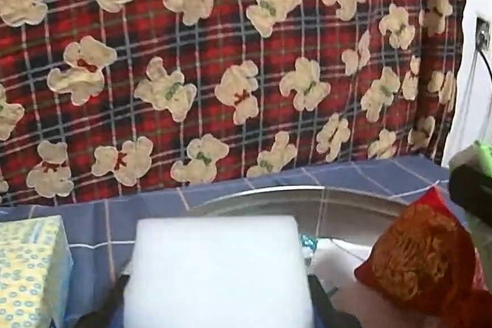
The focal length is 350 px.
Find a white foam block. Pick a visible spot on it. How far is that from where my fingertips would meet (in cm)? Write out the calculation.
Where the fingertips would meet: at (216, 285), depth ≈ 13.1 cm
White foam block: at (215, 299), depth ≈ 10.1 cm
Forward = object depth - fingertip depth = 10.1 - 13.1 = -3.0 cm
Right of the fingertips ≈ 0.0 cm
Down from the fingertips ≈ -0.4 cm
Total distance = √(forward² + right² + down²) = √((-3.0)² + 0.0² + (-0.4)²) = 3.0 cm
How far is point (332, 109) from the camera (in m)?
0.465
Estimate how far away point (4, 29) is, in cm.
27.0
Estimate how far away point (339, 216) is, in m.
0.295
